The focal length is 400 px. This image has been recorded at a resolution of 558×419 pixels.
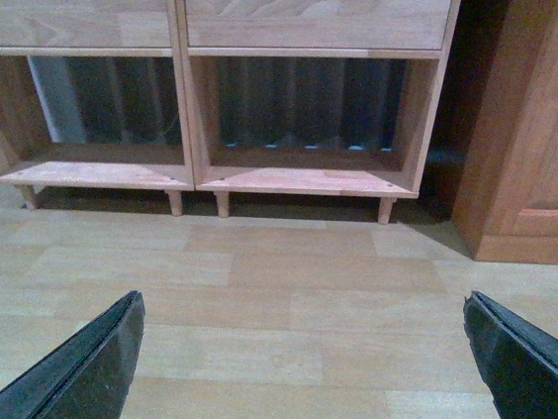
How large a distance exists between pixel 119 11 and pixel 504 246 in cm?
103.1

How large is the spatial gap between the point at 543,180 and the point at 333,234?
491 mm

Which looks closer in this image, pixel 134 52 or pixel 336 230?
pixel 134 52

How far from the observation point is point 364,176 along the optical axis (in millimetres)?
1107

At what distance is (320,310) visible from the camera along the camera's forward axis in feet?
2.726

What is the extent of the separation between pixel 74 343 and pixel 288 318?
2.498 ft

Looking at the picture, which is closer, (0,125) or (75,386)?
(75,386)

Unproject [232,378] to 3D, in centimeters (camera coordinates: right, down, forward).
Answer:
(-8.1, 29.9, 68.5)

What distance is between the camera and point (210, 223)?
110.1 centimetres

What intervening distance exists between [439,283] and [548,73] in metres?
0.479

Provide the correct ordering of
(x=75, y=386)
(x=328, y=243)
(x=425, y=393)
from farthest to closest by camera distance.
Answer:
(x=328, y=243) > (x=425, y=393) > (x=75, y=386)

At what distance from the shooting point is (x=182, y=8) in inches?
33.88

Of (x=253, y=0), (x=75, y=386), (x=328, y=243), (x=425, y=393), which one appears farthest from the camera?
(x=328, y=243)

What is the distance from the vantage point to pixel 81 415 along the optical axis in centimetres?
7.2

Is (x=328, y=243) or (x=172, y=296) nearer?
(x=172, y=296)

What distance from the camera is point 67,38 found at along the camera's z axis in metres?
0.891

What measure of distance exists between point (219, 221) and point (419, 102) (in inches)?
24.30

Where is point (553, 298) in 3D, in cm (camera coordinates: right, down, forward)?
(59.1, 19.2, 85.1)

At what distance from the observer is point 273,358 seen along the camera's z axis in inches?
28.54

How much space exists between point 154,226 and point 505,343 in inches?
42.47

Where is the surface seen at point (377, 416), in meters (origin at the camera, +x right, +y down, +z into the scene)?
(0.159, 0.334, 0.628)

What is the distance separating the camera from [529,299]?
0.851 meters

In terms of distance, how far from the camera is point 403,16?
2.775ft
